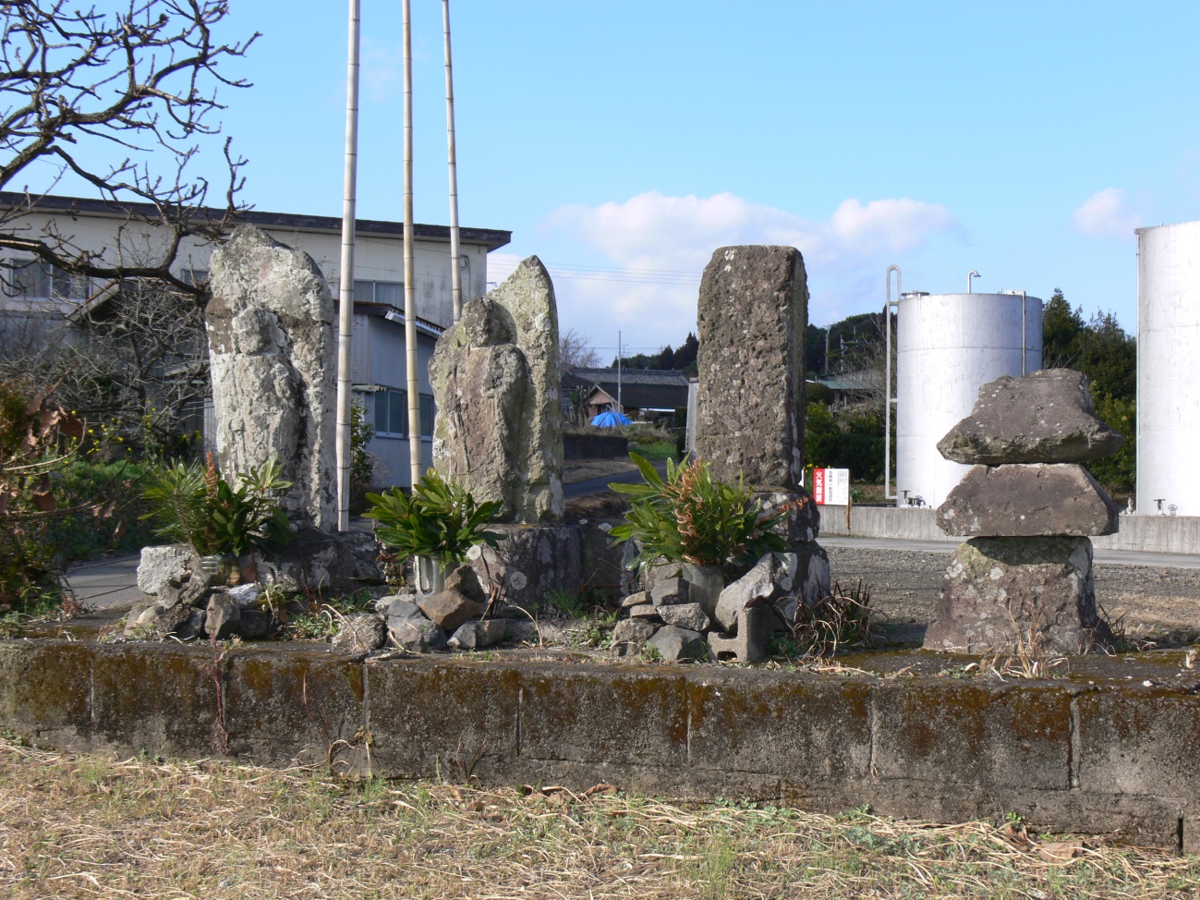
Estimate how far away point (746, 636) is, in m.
4.98
